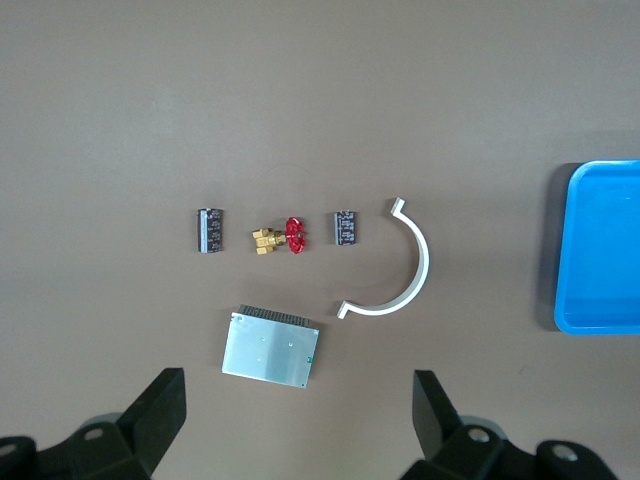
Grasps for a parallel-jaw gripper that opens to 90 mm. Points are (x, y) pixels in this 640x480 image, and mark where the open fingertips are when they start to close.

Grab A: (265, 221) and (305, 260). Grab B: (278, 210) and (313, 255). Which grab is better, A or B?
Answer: B

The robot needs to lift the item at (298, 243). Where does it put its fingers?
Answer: [[280, 235], [310, 230]]

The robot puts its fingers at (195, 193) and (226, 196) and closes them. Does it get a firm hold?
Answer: No

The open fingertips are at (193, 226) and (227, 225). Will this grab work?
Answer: Yes

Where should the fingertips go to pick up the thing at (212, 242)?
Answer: [[195, 228], [226, 230]]

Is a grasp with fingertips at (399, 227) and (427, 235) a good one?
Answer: No

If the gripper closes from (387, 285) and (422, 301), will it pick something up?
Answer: Yes

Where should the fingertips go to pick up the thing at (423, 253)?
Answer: [[402, 273], [429, 284]]

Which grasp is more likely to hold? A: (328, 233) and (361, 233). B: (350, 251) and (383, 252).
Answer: A

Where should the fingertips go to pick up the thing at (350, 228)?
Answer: [[327, 227], [359, 226]]

